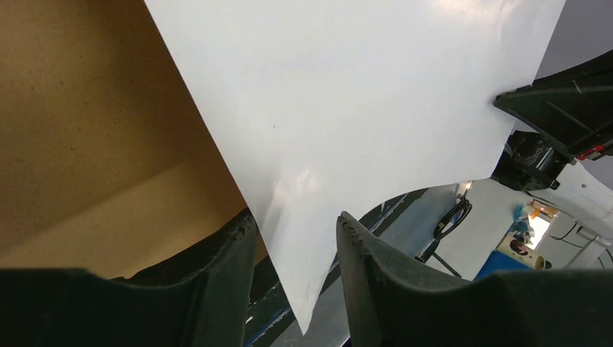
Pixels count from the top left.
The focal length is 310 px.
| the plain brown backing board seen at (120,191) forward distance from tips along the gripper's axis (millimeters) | 7 |
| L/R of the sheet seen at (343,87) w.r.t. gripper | right |
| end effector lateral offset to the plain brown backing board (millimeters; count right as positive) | -84 |
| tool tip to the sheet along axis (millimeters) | 78 |
